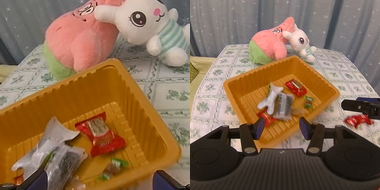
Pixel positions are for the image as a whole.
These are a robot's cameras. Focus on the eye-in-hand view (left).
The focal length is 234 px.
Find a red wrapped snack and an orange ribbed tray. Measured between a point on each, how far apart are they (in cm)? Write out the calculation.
Red wrapped snack: pixel (101, 136), depth ≈ 31.5 cm
Orange ribbed tray: pixel (163, 127), depth ≈ 25.0 cm
Gap across the image ≈ 7.0 cm
Depth gap = 31.5 − 25.0 = 6.5 cm
Distance = √(gap across the image² + depth gap²) = √(7.0² + 6.5²) = 9.6 cm
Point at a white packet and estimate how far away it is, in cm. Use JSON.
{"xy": [51, 143], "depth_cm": 34.4}
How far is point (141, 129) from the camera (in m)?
0.297
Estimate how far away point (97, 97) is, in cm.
38.7
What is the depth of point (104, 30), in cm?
42.3
